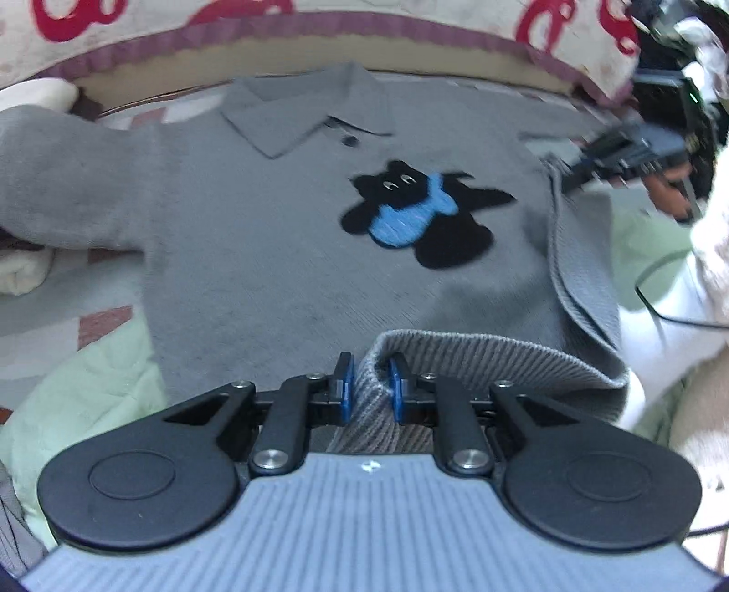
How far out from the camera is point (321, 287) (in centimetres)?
29.1

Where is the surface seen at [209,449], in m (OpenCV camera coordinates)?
(-0.038, 0.035, 0.068)

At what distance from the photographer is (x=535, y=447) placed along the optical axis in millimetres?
67

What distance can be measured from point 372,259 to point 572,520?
0.282m

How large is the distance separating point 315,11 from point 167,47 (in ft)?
0.844

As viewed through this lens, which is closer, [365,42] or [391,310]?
[391,310]

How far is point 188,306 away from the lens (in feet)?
0.876

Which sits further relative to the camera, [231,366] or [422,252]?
[422,252]

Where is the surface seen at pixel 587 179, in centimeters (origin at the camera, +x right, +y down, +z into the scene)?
(25.6, -14.1, 32.4)

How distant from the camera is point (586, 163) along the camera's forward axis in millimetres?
322

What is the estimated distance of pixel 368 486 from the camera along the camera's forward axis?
6.2 cm

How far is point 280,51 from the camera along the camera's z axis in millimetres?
461

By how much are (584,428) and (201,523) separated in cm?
9.0

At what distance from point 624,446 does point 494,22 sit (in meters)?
0.780

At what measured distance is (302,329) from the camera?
0.263m

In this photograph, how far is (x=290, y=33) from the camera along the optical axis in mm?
439

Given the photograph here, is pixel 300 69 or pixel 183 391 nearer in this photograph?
pixel 183 391
